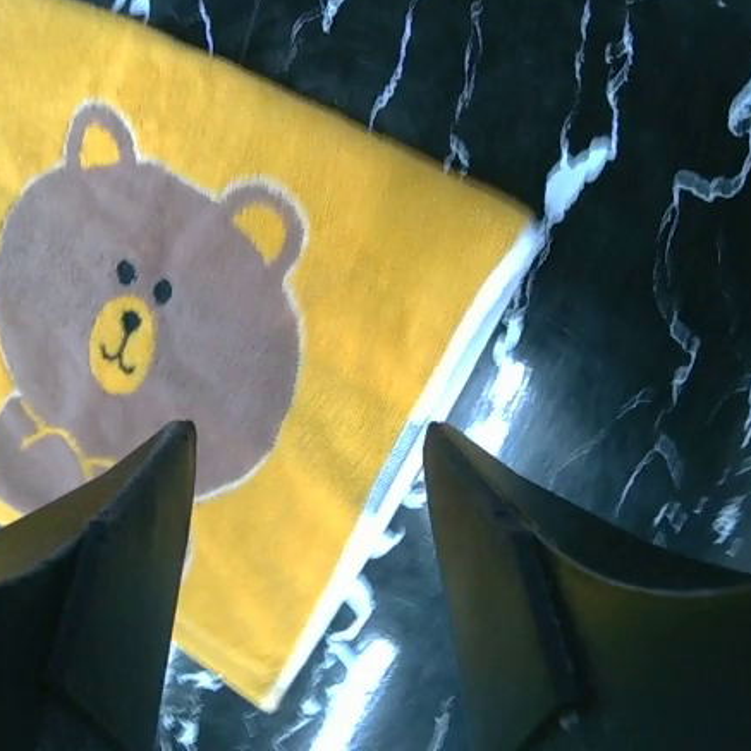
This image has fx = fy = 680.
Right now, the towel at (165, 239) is 14.5cm from the gripper tips.
